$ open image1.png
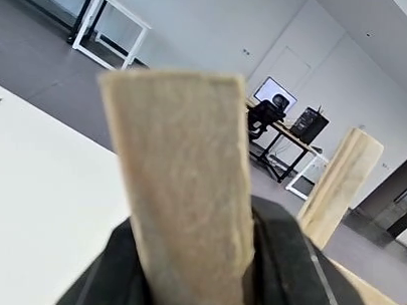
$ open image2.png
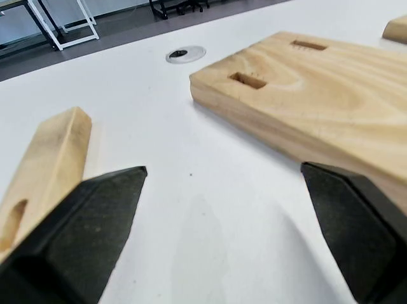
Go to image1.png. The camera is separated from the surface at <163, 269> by six centimetres.
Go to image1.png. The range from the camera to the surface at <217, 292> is six centimetres.
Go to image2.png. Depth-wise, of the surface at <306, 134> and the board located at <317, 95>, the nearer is the surface at <306, 134>.
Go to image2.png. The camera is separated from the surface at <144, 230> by thirteen centimetres.
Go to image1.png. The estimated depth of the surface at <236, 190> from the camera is six centimetres.
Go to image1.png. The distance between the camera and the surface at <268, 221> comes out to seven centimetres.
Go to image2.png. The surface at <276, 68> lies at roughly eighteen centimetres from the camera.
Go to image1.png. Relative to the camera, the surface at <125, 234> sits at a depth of seven centimetres.
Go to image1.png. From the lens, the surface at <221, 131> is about six centimetres away.
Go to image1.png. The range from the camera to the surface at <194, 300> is six centimetres.
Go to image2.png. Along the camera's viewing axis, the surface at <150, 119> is twenty-one centimetres out.
